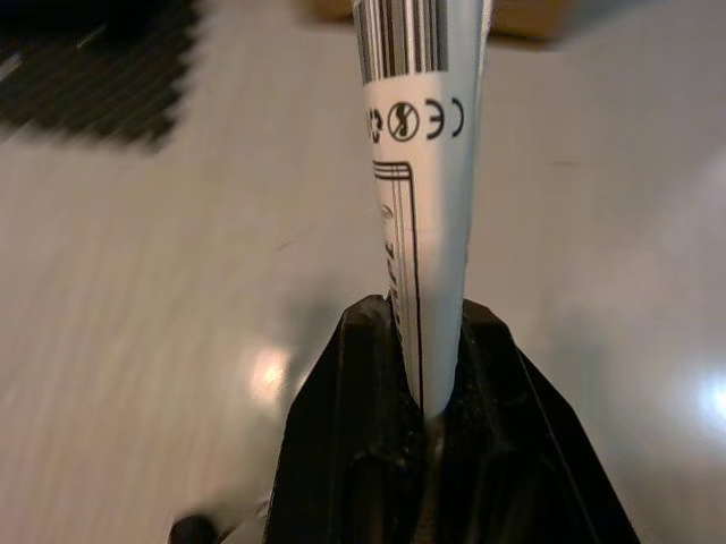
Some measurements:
The camera depth at the printed wrapper at pixel (422, 171) is 5.8 cm.
distance from the spot at (160, 78) to the printed wrapper at pixel (422, 171) is roughly 96.4 cm
The camera depth at the spot at (160, 78) is 87.1 cm.
